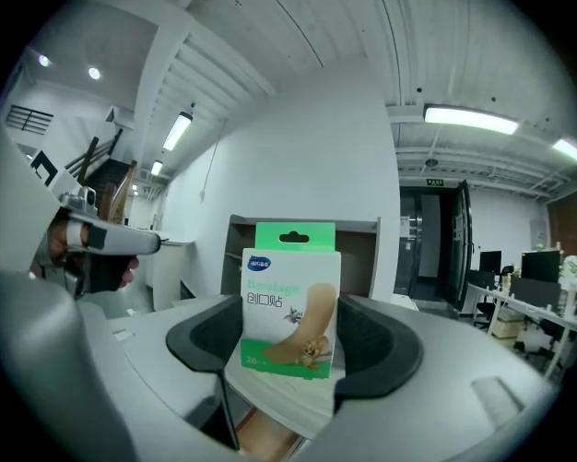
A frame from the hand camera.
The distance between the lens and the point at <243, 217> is 40.5 in.
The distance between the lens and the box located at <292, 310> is 3.3 in.
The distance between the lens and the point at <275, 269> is 3.6 in.
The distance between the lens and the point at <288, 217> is 31.6 in.
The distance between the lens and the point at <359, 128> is 24.3 in.
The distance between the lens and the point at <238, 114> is 57.6 in.
